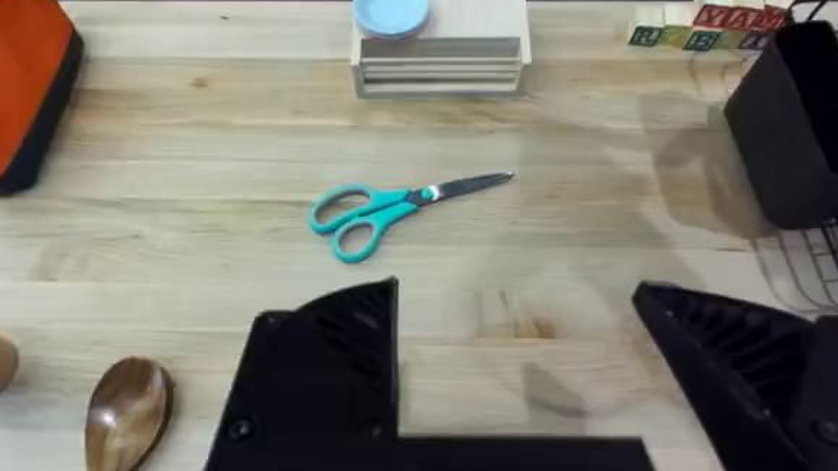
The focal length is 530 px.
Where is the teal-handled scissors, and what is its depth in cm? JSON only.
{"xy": [393, 210], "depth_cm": 52.2}
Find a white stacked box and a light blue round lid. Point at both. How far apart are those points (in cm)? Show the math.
White stacked box: at (439, 46), depth ≈ 55.1 cm
Light blue round lid: at (392, 7), depth ≈ 54.2 cm
Offset across the image ≈ 6.2 cm
Depth offset = 55.1 − 54.2 = 0.9 cm
Distance = √(offset across the image² + depth offset²) = √(6.2² + 0.9²) = 6.3 cm
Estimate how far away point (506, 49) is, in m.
0.552
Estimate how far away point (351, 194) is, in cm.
54.0
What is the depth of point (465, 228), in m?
0.524
